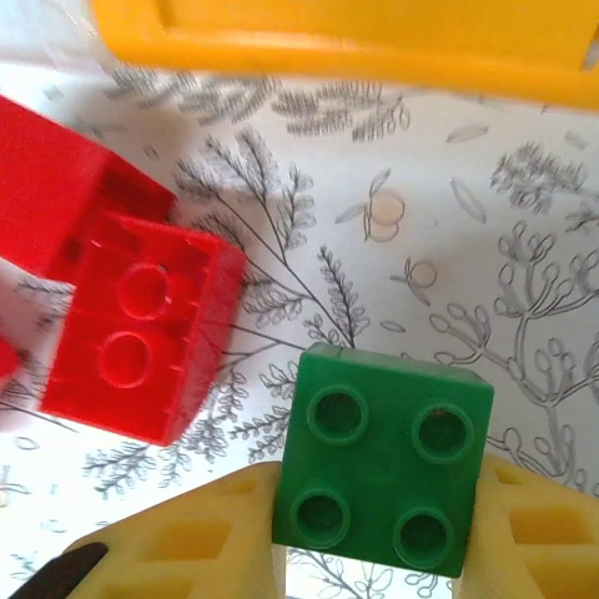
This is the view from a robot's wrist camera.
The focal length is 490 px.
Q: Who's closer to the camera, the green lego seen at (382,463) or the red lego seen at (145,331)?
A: green lego
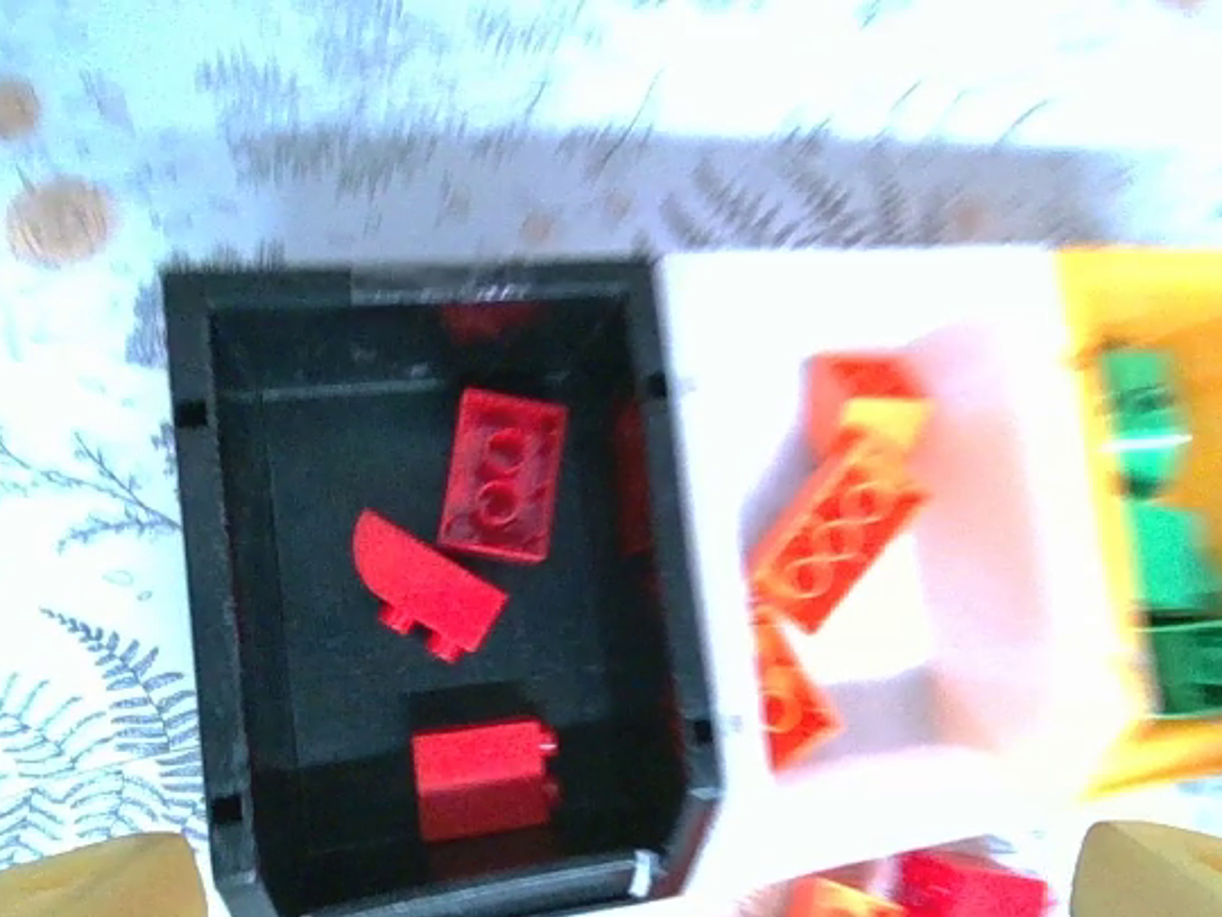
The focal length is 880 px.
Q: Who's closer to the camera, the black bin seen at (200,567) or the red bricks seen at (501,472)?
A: black bin
